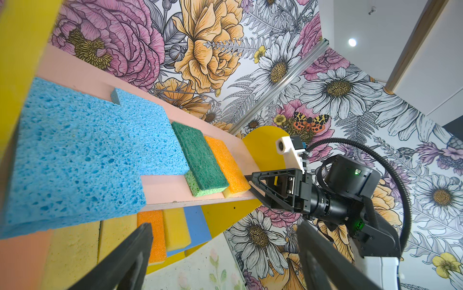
Input: To check whether a tray fits between them, you run a ruler from the blue sponge near (82, 149) toward the green sponge near (206, 180). Which way in the picture does it point, left or right?
Output: right
Input: Which direction in the camera image, left or right, would you advise sending the gripper so it ends up farther from the blue sponge near (82, 149)?
Output: right
Input: To move the orange sponge near (152, 216) farther from the frame's centre, would a right or left pan of the camera help?
Output: right
Input: Which would a tape measure from the camera show a smaller reading for, the green sponge near (206, 180) or the blue sponge near (82, 149)?
Output: the blue sponge
Input: Towing the blue sponge near (82, 149) and the orange sponge near (152, 216) away from the lens together, is the orange sponge near (152, 216) the trailing one?
Output: no
